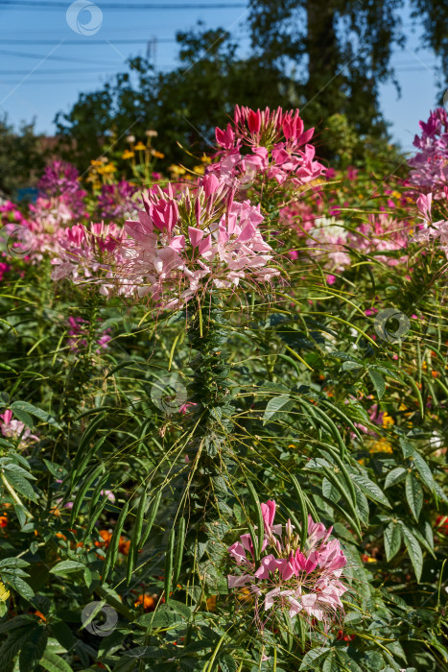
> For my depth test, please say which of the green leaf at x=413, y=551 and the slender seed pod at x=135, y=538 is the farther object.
The green leaf
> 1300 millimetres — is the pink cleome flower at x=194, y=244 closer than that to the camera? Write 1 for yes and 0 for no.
1
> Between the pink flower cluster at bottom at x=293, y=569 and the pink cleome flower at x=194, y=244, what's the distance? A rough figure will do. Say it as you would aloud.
Three hundred three millimetres
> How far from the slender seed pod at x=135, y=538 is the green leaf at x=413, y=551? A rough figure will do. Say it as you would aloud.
Three hundred eighty-six millimetres
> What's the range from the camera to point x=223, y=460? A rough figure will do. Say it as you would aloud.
Eight hundred twenty-six millimetres
